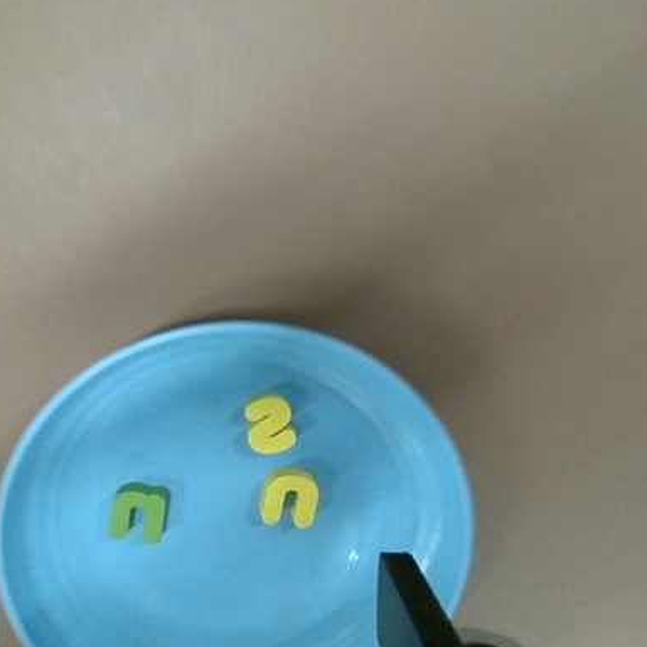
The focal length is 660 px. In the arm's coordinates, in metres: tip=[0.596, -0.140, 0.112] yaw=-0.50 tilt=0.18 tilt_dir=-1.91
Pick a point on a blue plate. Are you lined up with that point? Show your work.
Blue plate: at (73, 617)
Going straight down, the gripper lands at: (196, 400)
Offset right in the image ≈ -0.057 m
Offset up in the image ≈ -0.097 m
Image right, in the arm's axes = (cos(yaw), sin(yaw)) = (cos(-0.50), sin(-0.50)) = (0.878, -0.479)
Image up, in the arm's axes = (-sin(yaw), cos(yaw)) = (0.479, 0.878)
Move = offset right × image right + offset up × image up = -0.057 × (0.878, -0.479) + (-0.097) × (0.479, 0.878) = (-0.097, -0.058) m
Goal = tip + move = (0.596, -0.140) + (-0.097, -0.058) = (0.499, -0.198) m
Length of the move = √((-0.097)² + (-0.058)²) = 0.113 m
Lined up (within 0.02 m)? 0.113 ≥ 0.02, so no
